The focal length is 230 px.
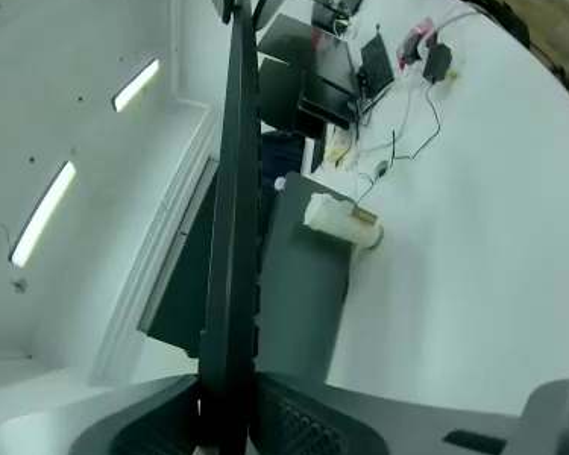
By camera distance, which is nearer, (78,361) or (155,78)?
(78,361)

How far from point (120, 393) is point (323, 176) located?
118.1 cm

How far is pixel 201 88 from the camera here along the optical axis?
160.33 inches

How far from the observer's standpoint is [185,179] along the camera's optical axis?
3524mm

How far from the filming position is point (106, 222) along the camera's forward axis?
273.7 cm

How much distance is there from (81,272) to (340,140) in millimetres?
3431

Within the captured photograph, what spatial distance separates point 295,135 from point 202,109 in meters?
3.468

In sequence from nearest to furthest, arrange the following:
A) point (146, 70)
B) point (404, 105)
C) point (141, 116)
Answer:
point (404, 105) < point (146, 70) < point (141, 116)

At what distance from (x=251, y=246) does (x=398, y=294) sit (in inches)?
18.18

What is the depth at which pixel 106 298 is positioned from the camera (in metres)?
2.352

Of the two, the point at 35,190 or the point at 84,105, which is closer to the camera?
the point at 35,190

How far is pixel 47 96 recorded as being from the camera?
1567mm

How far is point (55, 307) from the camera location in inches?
78.10

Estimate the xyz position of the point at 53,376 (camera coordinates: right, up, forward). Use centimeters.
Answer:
(-254.8, -168.4, 139.2)

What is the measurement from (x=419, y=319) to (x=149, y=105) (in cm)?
490.0

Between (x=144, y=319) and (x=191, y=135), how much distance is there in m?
3.302

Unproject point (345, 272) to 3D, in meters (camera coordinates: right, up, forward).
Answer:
(0.171, -0.120, 0.646)

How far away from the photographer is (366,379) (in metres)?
0.415

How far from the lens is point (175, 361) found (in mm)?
2621

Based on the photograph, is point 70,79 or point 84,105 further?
point 84,105

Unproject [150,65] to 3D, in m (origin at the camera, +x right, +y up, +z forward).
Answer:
(-1.773, 2.506, 2.734)

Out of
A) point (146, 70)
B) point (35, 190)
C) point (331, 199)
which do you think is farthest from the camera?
point (146, 70)

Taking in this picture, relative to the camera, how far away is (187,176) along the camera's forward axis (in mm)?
3557
